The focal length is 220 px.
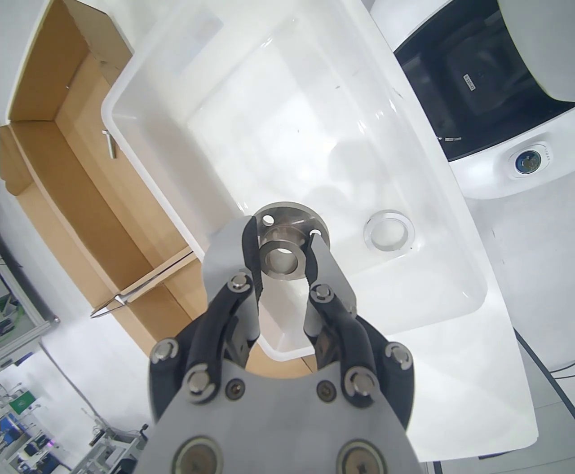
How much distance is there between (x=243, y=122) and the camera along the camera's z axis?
0.798 feet

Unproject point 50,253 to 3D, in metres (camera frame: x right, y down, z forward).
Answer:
(-2.006, 0.116, 1.739)

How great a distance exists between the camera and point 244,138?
0.249 metres

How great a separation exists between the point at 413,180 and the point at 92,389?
4014 millimetres

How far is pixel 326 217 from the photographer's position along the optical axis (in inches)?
9.89

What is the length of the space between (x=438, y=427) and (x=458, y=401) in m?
0.071

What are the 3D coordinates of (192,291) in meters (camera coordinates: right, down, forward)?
(-0.149, 0.088, 0.364)

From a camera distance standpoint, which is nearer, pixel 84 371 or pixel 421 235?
pixel 421 235

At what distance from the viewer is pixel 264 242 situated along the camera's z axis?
0.132 m

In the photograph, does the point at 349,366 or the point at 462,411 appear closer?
the point at 349,366

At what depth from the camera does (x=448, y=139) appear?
53.4 centimetres

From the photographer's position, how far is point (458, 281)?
0.758 feet

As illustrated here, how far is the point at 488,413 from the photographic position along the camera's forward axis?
283 mm

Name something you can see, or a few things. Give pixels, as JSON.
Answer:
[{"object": "loose metal ring", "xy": [389, 232]}, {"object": "clear bin", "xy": [117, 117]}]

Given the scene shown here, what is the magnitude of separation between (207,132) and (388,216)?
0.231m

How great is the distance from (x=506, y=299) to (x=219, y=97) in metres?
1.282

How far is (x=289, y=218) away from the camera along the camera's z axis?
13.5cm

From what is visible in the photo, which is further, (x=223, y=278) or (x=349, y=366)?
(x=223, y=278)
